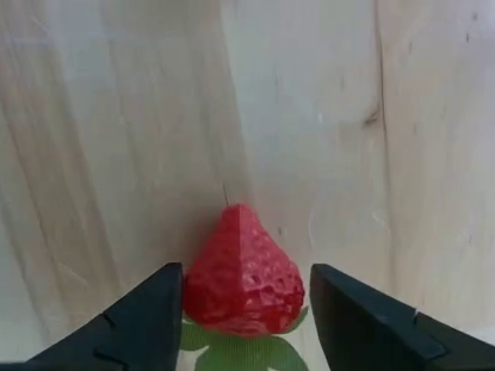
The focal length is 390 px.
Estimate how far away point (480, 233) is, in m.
0.135
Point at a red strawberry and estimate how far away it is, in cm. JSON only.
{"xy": [243, 288], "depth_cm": 9.7}
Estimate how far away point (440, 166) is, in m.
0.127
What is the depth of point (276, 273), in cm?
10.3
